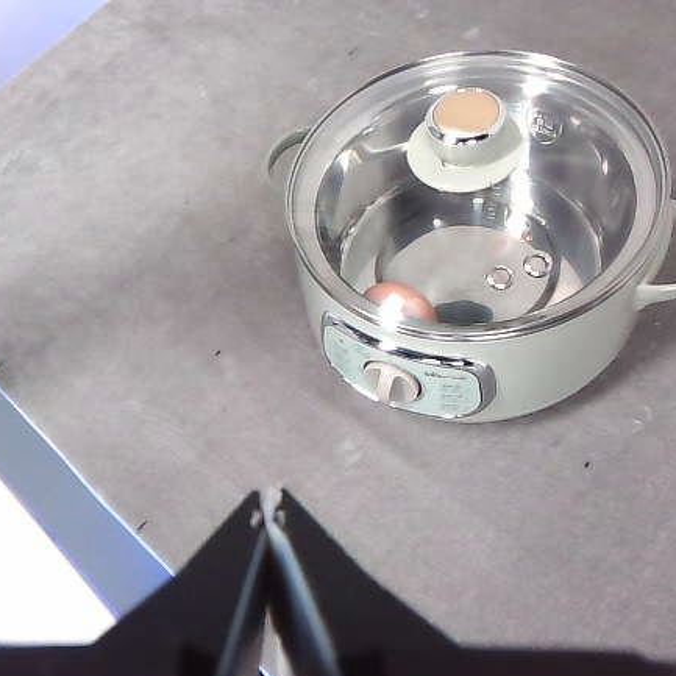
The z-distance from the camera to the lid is 57.2 centimeters.
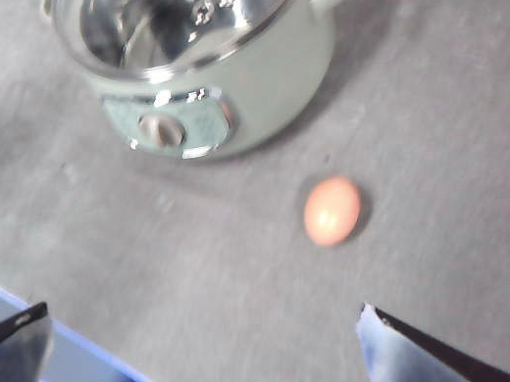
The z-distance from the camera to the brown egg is 36.2 centimeters.
